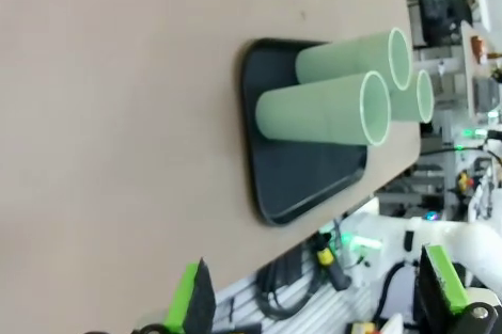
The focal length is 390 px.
How broad is the pale mint-green plastic cup seen at (342, 110)?
=> Close to 2.8 inches.
